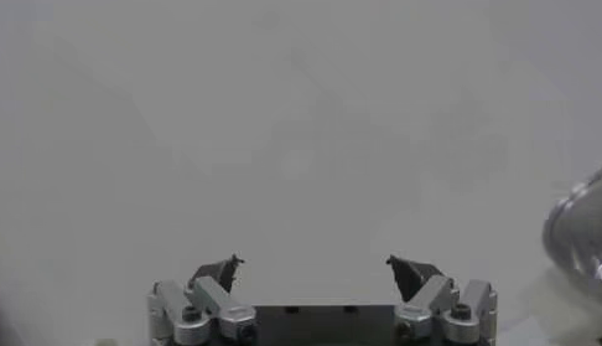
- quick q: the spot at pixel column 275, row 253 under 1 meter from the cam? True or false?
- true
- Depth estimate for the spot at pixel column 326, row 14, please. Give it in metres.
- Somewhere near 0.593 meters.
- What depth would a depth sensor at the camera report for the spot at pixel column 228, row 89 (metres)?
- Looks like 0.613 meters.
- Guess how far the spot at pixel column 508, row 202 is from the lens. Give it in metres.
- It's roughly 0.611 meters from the lens.
